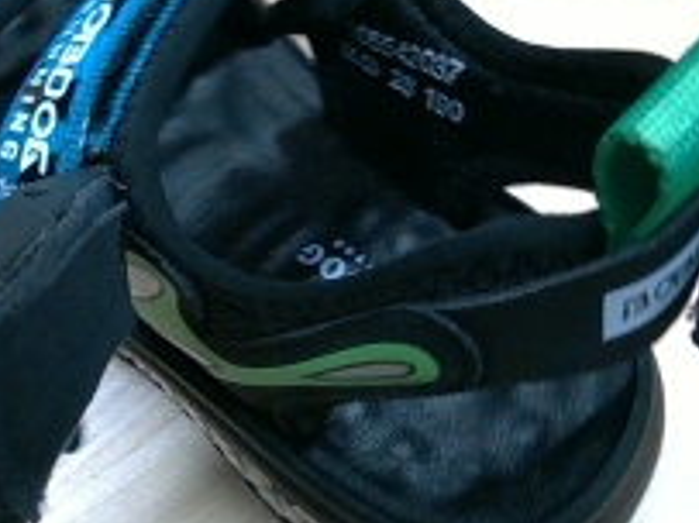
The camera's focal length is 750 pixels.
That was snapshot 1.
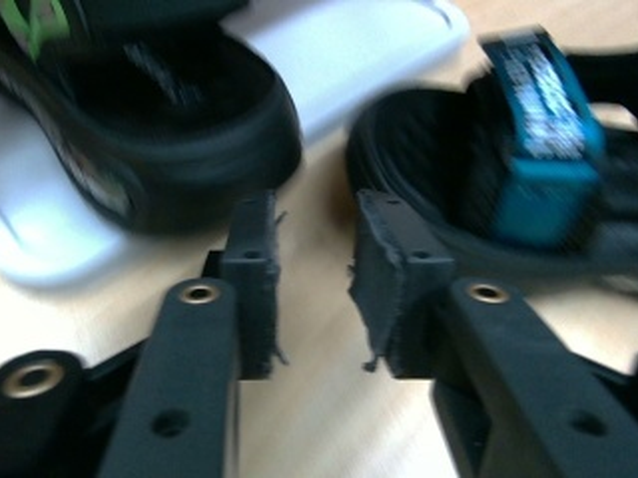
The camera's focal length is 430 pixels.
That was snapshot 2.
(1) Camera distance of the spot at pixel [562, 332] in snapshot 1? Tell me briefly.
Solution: It's 8.2 centimetres away.
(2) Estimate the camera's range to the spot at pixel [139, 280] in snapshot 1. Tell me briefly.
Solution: The spot at pixel [139, 280] in snapshot 1 sits about 9.5 centimetres away.
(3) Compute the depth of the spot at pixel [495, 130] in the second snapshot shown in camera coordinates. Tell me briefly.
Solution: 12.7 centimetres, roughly.
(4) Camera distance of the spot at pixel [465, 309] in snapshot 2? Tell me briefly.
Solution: The camera is 7.2 centimetres from the spot at pixel [465, 309] in snapshot 2.
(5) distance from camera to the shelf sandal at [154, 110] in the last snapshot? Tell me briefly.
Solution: Around 12.3 centimetres.
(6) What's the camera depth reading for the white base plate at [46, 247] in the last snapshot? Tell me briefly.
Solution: I'd estimate 12.6 centimetres.
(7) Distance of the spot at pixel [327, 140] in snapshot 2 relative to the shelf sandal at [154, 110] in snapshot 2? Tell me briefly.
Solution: 7.9 centimetres
